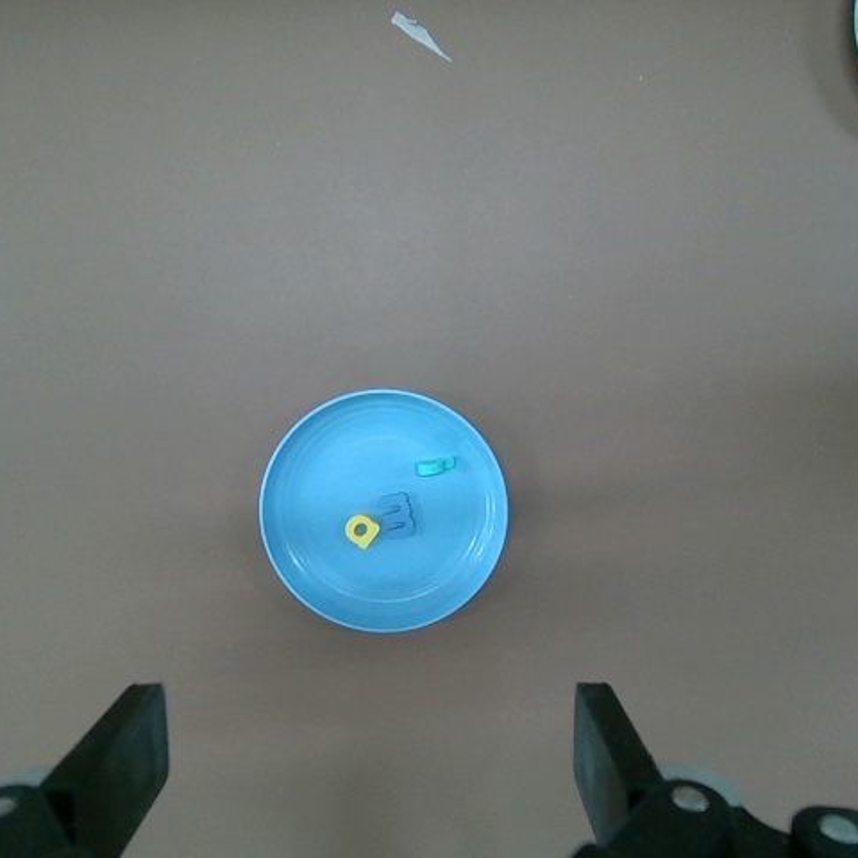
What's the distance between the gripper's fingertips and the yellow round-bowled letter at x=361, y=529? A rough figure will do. I'd put it at 41 cm.
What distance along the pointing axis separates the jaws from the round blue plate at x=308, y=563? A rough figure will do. Something like 40 cm.
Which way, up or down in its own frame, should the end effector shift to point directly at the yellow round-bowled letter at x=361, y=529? It's down.
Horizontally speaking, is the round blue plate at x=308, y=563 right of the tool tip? nope
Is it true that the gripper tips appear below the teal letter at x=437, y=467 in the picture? Yep.
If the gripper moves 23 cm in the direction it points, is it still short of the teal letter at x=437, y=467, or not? yep
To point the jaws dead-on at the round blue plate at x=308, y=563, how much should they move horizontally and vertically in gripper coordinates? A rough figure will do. It's 8 cm to the left and 8 cm down.
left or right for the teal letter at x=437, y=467 Should be right.
